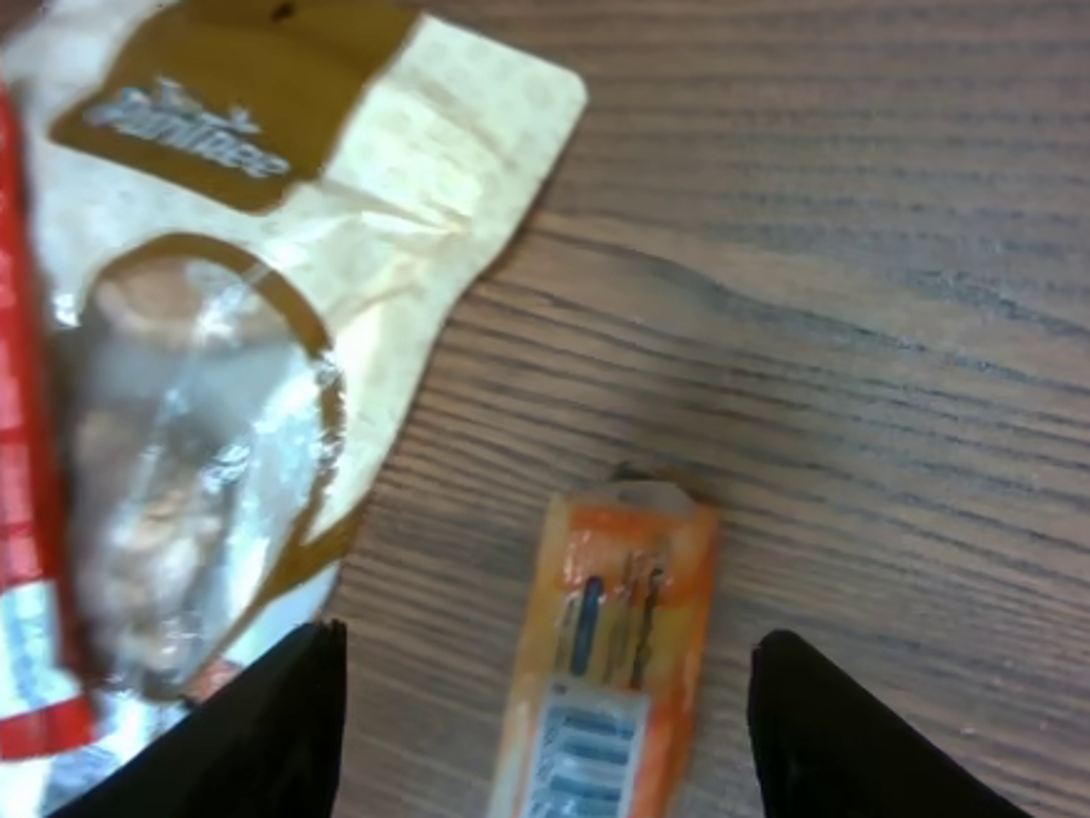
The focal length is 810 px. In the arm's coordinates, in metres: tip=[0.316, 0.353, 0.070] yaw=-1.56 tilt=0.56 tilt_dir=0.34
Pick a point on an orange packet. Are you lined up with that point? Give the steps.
Orange packet: at (597, 736)
Where the gripper would land: (589, 624)
Offset right in the picture ≈ 0.002 m
Offset up in the picture ≈ -0.016 m
Picture right, in the arm's axes = (cos(yaw), sin(yaw)) = (cos(-1.56), sin(-1.56)) = (0.011, -1.000)
Picture up, in the arm's axes = (-sin(yaw), cos(yaw)) = (1.000, 0.011)
Move = offset right × picture right + offset up × picture up = 0.002 × (0.011, -1.000) + (-0.016) × (1.000, 0.011) = (-0.016, -0.002) m
Target = tip + move = (0.316, 0.353) + (-0.016, -0.002) = (0.300, 0.351) m
Length of the move = √((-0.016)² + (-0.002)²) = 0.016 m
Lined up (within 0.02 m)? 0.016 < 0.02, so yes
